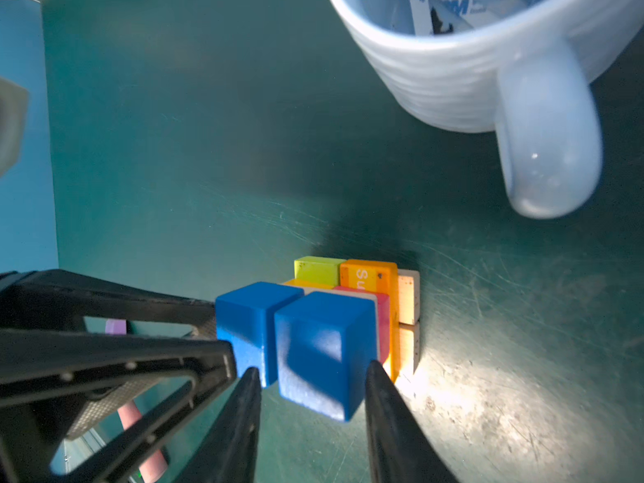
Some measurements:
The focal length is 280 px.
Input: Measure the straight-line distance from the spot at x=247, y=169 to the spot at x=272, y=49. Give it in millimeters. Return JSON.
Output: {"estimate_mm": 85}
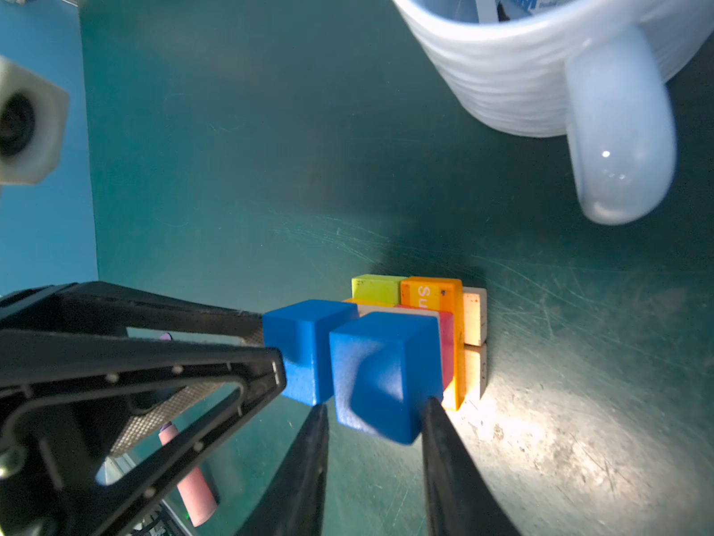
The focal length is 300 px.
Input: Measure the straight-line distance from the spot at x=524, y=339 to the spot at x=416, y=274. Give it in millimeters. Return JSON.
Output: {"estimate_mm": 64}
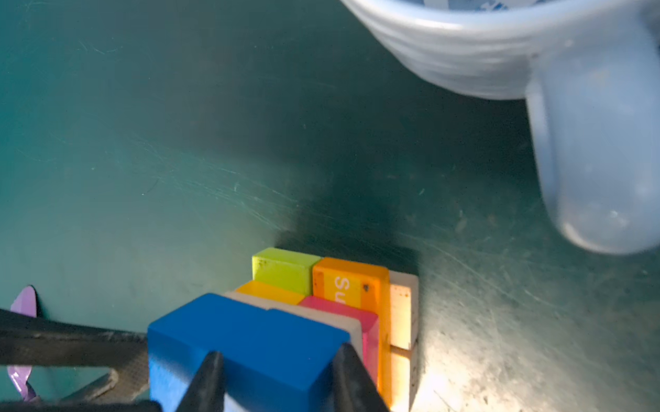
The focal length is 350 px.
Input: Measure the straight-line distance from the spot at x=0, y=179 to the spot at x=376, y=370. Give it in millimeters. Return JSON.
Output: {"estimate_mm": 436}
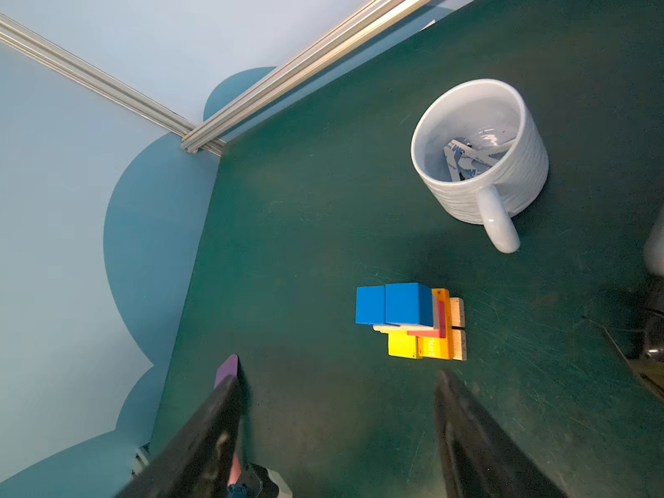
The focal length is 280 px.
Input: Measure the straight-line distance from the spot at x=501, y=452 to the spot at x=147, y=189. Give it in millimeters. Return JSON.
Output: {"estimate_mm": 785}
